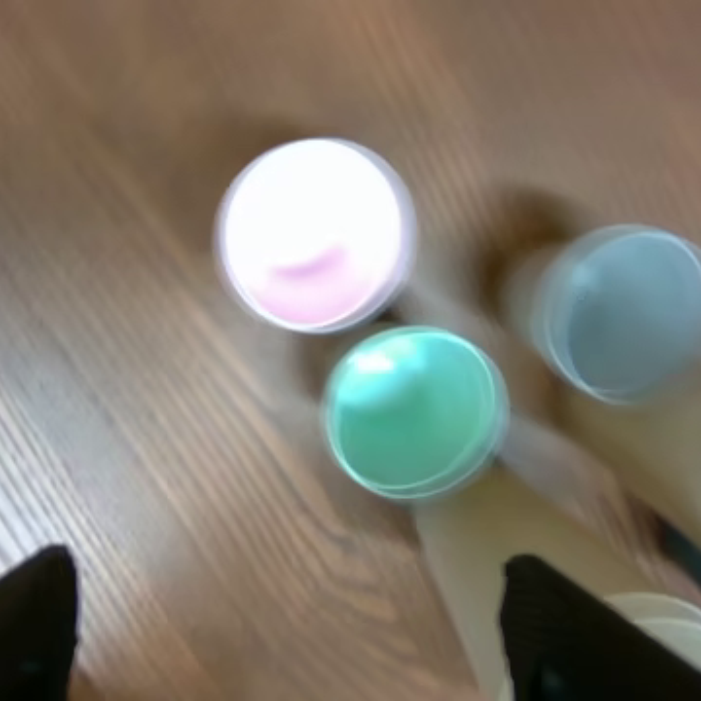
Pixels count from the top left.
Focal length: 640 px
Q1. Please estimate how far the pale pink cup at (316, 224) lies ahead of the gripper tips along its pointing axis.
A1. About 10.3in.

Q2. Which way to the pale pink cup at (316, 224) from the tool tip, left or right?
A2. Right.

